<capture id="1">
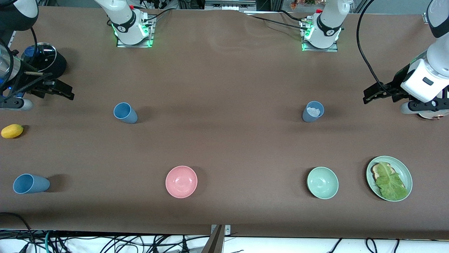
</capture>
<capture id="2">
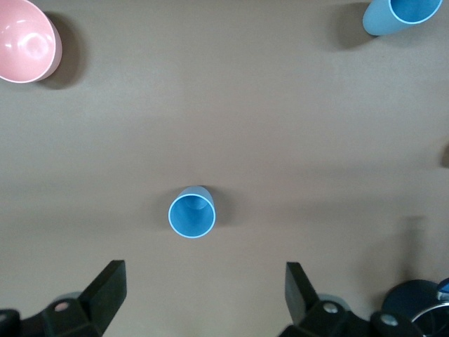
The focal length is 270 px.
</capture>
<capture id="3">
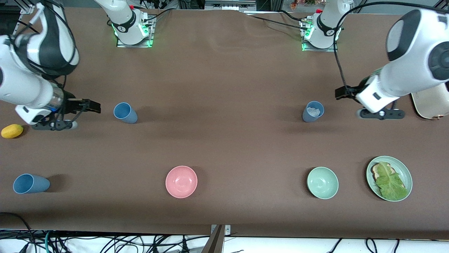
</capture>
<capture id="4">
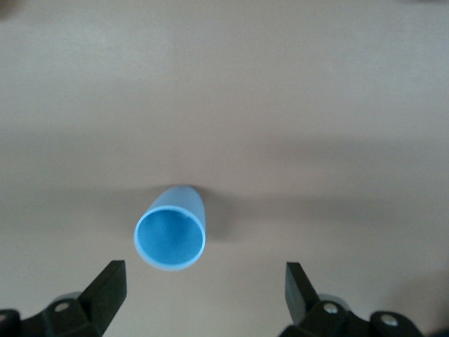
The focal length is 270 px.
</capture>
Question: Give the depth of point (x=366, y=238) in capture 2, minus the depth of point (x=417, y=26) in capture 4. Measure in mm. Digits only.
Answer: 248

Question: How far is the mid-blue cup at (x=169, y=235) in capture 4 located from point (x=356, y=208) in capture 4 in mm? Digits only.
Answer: 270

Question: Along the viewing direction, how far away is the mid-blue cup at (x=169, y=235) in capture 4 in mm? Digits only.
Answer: 367

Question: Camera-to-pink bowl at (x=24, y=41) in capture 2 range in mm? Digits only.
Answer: 489

